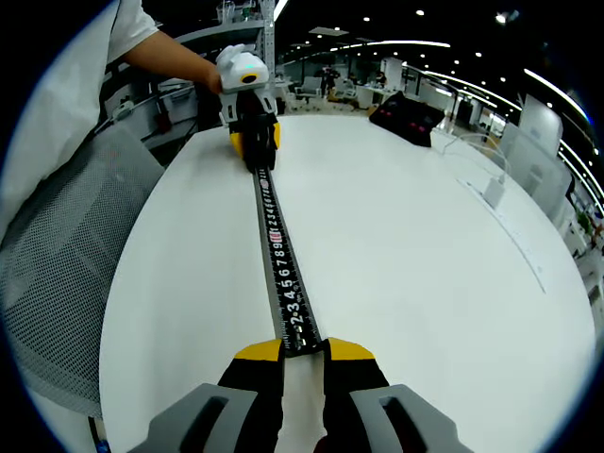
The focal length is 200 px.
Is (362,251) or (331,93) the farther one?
(331,93)

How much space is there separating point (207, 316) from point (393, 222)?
211 millimetres

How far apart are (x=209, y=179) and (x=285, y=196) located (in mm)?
143

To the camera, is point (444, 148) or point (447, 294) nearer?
point (447, 294)

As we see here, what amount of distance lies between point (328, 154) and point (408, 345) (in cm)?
33.3

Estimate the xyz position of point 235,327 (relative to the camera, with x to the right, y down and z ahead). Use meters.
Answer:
(-0.050, 0.064, 0.131)

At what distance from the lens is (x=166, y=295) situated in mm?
143

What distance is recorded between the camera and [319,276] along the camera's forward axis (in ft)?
0.54

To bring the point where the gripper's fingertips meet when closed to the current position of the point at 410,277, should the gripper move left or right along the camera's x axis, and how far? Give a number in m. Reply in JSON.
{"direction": "right", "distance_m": 0.091}

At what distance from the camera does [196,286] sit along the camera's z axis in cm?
15.3

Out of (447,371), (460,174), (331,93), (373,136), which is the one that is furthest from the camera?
(331,93)

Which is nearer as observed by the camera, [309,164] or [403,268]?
[403,268]

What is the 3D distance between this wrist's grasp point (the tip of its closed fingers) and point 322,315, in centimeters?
1.8

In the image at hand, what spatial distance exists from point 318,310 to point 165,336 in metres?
0.12

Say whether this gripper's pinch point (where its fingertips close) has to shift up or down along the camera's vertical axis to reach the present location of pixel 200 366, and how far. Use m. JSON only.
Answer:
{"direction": "down", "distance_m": 0.026}

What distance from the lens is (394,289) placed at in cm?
15.4

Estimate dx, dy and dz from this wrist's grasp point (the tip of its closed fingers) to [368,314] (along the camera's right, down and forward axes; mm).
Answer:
(45, -5, 13)

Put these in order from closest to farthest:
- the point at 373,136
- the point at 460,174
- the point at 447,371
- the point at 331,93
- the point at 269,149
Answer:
the point at 447,371
the point at 269,149
the point at 460,174
the point at 373,136
the point at 331,93

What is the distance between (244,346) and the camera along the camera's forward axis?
120 millimetres

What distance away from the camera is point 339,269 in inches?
6.72

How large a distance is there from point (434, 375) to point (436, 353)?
0.02 m

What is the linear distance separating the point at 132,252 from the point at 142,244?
0.02 metres

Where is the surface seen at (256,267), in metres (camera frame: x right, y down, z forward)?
(-0.042, 0.024, 0.171)

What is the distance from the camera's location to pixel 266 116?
269mm

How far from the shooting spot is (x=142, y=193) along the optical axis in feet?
0.87

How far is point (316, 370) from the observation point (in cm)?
10.9

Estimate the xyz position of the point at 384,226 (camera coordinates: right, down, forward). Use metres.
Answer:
(0.088, -0.014, 0.208)
